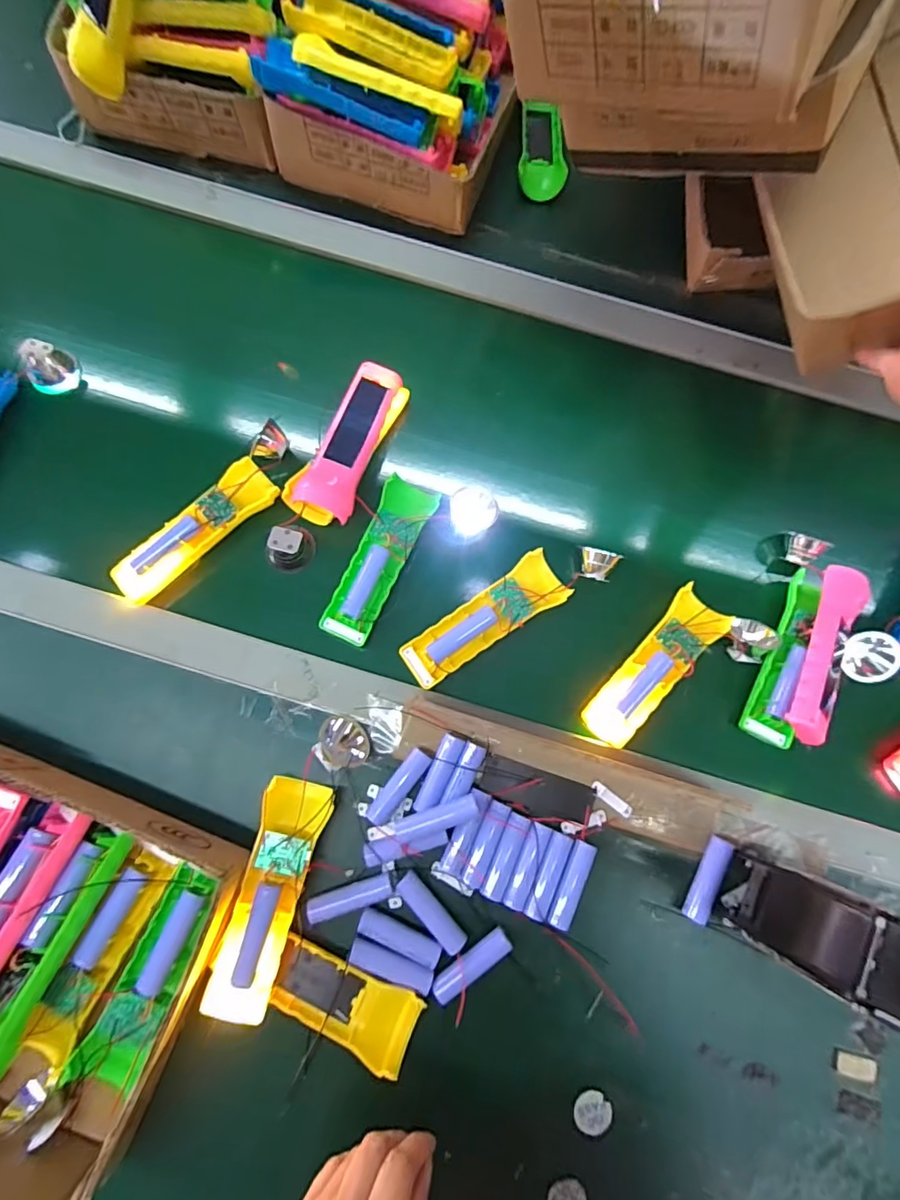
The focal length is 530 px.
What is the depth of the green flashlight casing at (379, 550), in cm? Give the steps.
Opposite edges: (415, 485), (340, 640)
Real size ≈ 15.2 cm
Size in the image = √((415 − 340)² + (640 − 485)²) = 172 px
Distance from the camera = focal length × real size ÷ size in the image = 530 × 15.2 ÷ 172 = 46.8 cm
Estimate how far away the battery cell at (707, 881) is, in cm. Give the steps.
Opposite edges: (723, 838), (691, 922)
Real size ≈ 7.2 cm
Size in the image = √((723 − 691)² + (922 − 838)²) = 90 px
Distance from the camera = focal length × real size ÷ size in the image = 530 × 7.2 ÷ 90 = 42.4 cm
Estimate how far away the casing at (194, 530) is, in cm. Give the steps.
Opposite edges: (121, 596), (265, 473)
Real size ≈ 16.6 cm
Size in the image = √((265 − 121)² + (596 − 473)²) = 189 px
Distance from the camera = focal length × real size ÷ size in the image = 530 × 16.6 ÷ 189 = 46.6 cm
